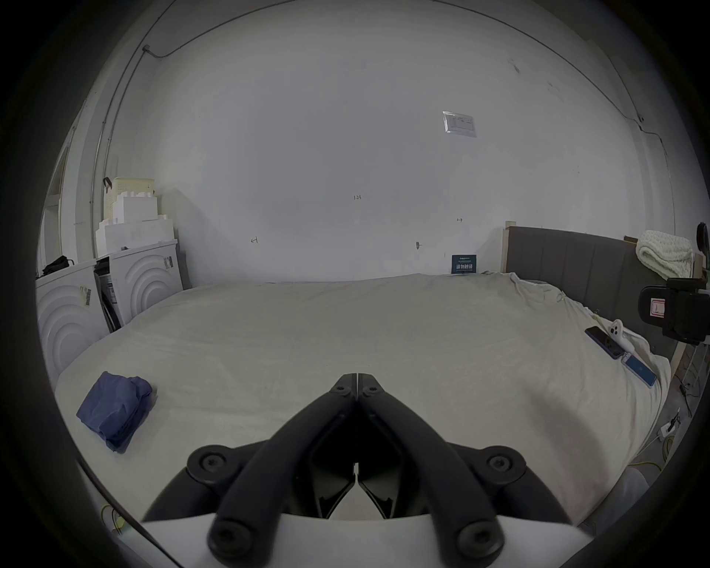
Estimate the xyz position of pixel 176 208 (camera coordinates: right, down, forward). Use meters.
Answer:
(-1.323, -0.564, 1.113)

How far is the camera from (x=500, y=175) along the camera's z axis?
1.023 metres

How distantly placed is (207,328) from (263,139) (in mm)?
1116

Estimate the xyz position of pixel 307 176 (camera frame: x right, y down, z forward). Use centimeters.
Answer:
(-27.2, -61.7, 107.5)

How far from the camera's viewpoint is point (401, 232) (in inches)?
45.38

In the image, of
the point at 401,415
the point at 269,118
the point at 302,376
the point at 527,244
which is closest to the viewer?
the point at 401,415

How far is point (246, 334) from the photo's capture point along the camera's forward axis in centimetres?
55.6

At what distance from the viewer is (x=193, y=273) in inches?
48.91

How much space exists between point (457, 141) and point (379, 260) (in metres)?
0.902

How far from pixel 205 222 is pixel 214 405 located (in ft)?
4.298

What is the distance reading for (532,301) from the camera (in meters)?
0.638

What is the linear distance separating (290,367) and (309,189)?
997 millimetres

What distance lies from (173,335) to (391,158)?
1305 millimetres

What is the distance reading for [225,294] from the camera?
0.945m

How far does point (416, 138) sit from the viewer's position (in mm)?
996

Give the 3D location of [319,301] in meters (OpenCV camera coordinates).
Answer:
(-0.141, 0.066, 0.815)

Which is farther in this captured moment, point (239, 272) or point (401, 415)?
point (239, 272)

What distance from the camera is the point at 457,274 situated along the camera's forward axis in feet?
3.699

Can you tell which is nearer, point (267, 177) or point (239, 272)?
point (267, 177)

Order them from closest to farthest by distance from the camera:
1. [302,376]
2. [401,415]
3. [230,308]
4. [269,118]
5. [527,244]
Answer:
[401,415] → [302,376] → [230,308] → [527,244] → [269,118]

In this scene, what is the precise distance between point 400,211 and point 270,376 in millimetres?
1042

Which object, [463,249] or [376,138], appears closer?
[376,138]

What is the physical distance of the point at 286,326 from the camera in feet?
2.015
